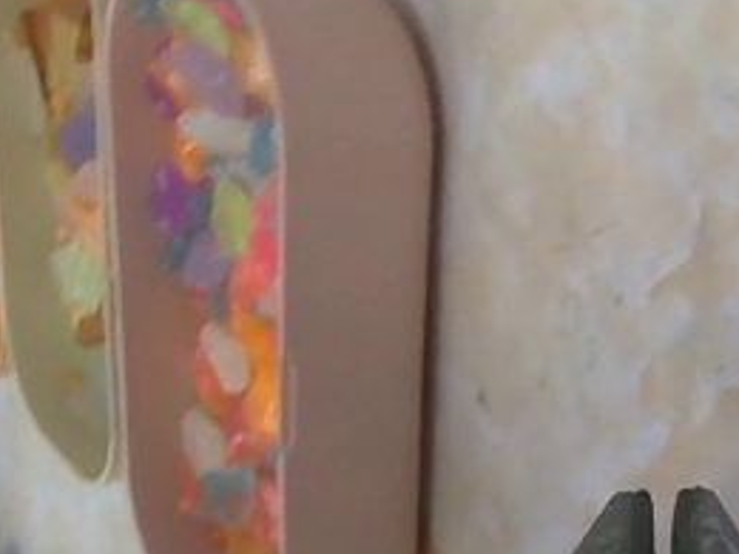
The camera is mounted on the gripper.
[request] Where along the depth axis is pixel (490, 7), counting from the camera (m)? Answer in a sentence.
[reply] The estimated depth of pixel (490, 7) from the camera is 0.281 m.
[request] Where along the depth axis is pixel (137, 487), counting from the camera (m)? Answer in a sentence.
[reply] The estimated depth of pixel (137, 487) from the camera is 0.397 m.
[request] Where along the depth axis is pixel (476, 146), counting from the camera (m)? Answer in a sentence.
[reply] The estimated depth of pixel (476, 146) from the camera is 0.292 m.
